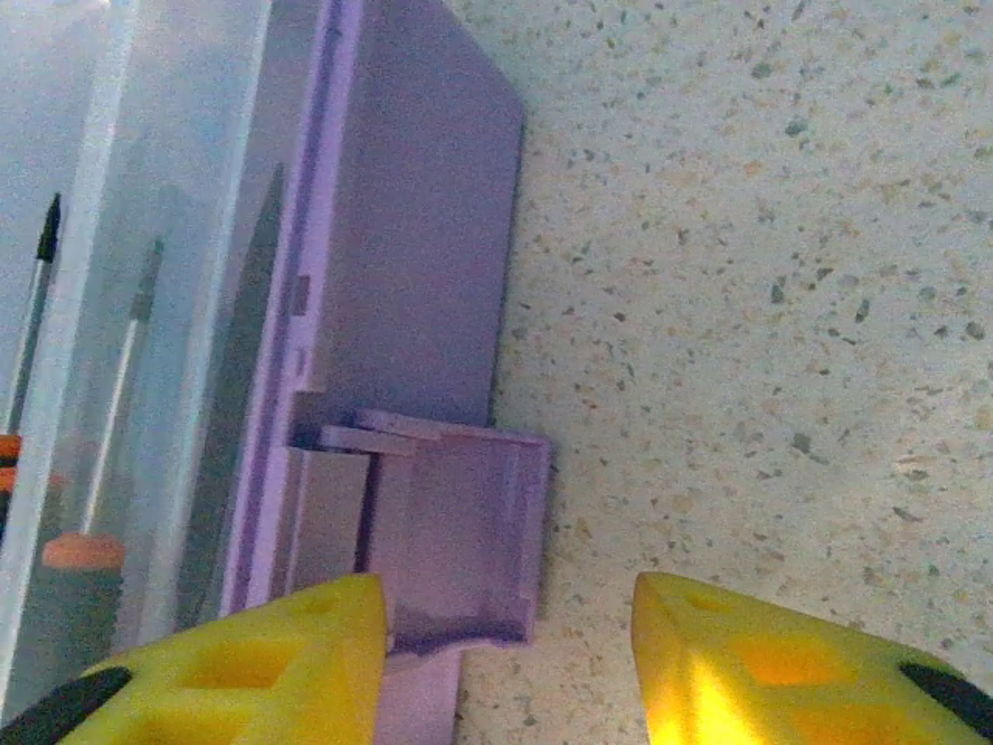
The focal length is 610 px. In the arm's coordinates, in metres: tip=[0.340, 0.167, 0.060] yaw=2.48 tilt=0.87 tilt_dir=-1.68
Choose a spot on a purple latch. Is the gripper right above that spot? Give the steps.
Purple latch: at (458, 536)
Spot straight below the gripper: (623, 582)
Gap right in the picture ≈ -0.024 m
Gap up in the picture ≈ 0.010 m
Picture right, in the arm's axes = (cos(yaw), sin(yaw)) = (cos(2.48), sin(2.48)) = (-0.789, 0.614)
Picture up, in the arm's axes = (-sin(yaw), cos(yaw)) = (-0.614, -0.789)
Move = gap right × picture right + gap up × picture up = -0.024 × (-0.789, 0.614) + 0.010 × (-0.614, -0.789) = (0.013, -0.023) m
Goal = tip + move = (0.340, 0.167) + (0.013, -0.023) = (0.353, 0.144) m
Length of the move = √(0.013² + (-0.023)²) = 0.026 m
Lined up (within 0.02 m)? 0.026 ≥ 0.02, so no
